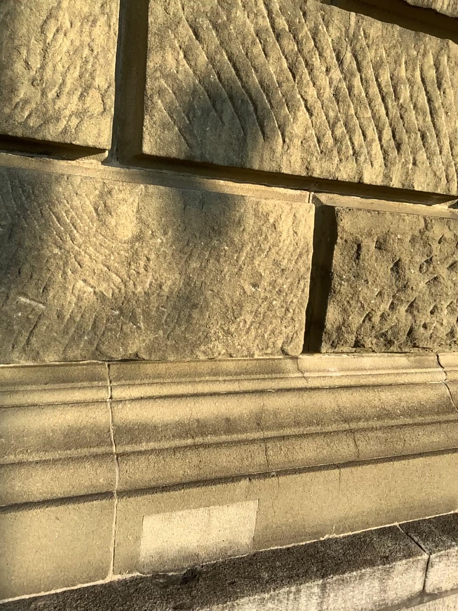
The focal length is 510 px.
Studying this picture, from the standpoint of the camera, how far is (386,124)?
1452 mm

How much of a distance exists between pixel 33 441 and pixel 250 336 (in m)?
0.61

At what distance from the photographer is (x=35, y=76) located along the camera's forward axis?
3.59ft

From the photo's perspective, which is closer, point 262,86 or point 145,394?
point 262,86

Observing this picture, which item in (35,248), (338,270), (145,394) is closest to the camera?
(35,248)

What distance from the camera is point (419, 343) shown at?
167 centimetres

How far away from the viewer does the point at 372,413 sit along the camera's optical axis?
1.60 metres

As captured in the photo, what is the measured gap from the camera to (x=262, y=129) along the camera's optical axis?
1.31 metres

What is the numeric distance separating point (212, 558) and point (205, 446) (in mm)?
306

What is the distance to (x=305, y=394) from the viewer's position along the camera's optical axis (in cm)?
156

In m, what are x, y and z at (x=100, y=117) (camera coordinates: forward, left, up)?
(1.15, 0.29, 0.41)

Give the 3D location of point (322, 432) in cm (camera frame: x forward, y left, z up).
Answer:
(149, -28, -39)

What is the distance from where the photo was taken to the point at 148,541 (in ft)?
4.22

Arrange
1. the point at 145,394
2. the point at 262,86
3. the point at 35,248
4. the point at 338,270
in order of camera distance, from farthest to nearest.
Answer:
the point at 338,270, the point at 145,394, the point at 262,86, the point at 35,248

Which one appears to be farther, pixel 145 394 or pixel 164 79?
pixel 145 394

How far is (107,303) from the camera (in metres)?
1.24

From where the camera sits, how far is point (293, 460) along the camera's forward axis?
1424 millimetres

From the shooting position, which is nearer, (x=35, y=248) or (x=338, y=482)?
(x=35, y=248)

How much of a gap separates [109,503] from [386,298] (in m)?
0.99

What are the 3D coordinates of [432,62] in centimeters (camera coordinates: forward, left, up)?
(149, -60, 69)

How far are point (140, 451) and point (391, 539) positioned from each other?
821 mm

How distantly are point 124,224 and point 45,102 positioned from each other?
1.02ft

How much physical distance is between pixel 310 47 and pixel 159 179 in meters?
0.52
